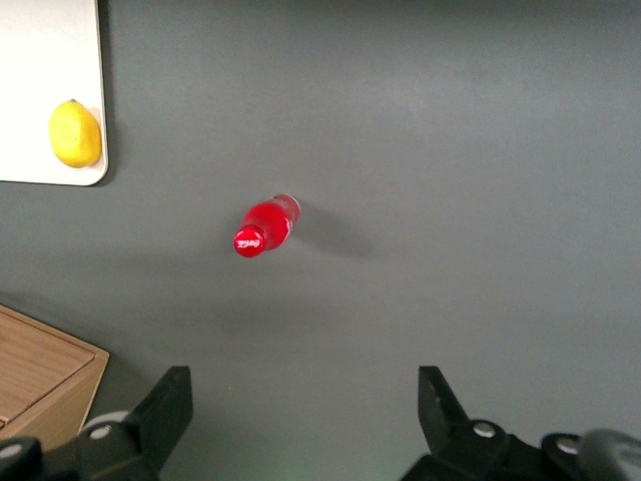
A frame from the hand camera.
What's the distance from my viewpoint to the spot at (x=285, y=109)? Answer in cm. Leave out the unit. 50.1
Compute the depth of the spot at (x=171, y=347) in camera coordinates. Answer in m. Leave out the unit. 0.585
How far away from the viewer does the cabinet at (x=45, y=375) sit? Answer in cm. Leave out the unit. 49.4
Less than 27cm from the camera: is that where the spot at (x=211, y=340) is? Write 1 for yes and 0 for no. 0
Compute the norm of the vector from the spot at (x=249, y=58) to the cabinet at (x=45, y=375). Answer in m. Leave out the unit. 0.485
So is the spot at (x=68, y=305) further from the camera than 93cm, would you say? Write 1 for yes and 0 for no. 0
